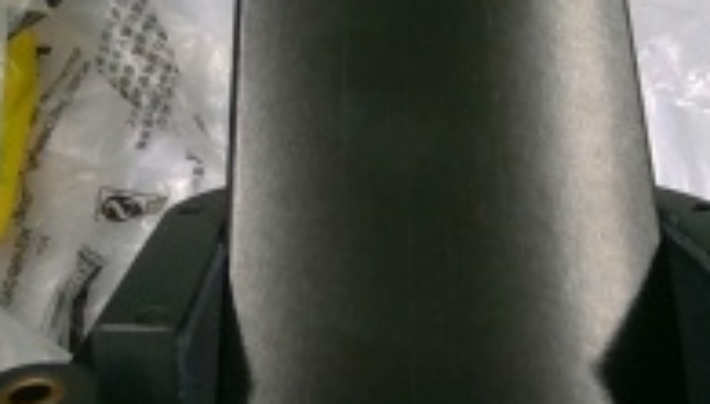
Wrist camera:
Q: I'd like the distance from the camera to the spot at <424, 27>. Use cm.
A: 9.3 cm
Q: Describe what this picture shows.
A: A wide, dark grey surface with a metallic sheen fills the middle of the view, with black parts on both sides and crinkled clear plastic with black printing behind it.
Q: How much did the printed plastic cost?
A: Can't tell from the photo
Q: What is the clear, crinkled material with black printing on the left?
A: Plastic packaging
